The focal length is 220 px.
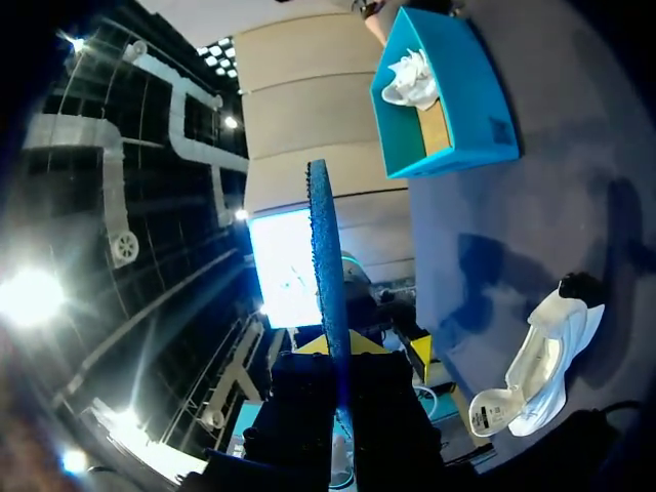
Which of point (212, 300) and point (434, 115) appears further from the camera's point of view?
point (212, 300)

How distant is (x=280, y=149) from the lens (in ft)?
6.565

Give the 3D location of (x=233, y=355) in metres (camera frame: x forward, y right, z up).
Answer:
(3.926, -2.419, -2.274)

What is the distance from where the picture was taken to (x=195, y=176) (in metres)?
3.794

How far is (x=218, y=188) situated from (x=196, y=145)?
124.4 centimetres

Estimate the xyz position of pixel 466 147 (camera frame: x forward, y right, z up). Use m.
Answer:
(0.226, 0.164, 0.139)

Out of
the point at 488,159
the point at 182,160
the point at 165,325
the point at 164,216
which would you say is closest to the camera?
the point at 488,159

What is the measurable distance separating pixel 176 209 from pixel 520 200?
4748 mm

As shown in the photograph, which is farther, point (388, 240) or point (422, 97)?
point (388, 240)

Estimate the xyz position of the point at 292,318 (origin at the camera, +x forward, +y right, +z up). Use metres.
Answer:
(1.905, -0.467, -0.615)

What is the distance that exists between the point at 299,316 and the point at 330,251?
1.964 m

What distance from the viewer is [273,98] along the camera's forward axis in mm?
1766

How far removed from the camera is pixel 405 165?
1.889 ft

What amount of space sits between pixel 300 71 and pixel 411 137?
6.552ft

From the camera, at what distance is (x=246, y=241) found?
204.25 inches

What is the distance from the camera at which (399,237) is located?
2.065 meters

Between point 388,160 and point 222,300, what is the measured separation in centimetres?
487.7

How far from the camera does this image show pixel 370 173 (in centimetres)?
187.4

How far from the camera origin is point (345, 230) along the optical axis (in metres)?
1.937

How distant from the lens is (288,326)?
1.915 metres

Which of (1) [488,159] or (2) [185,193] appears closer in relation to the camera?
(1) [488,159]

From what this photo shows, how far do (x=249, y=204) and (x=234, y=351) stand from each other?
12.485ft

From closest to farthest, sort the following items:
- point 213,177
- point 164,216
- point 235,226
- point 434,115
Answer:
point 434,115 → point 164,216 → point 213,177 → point 235,226
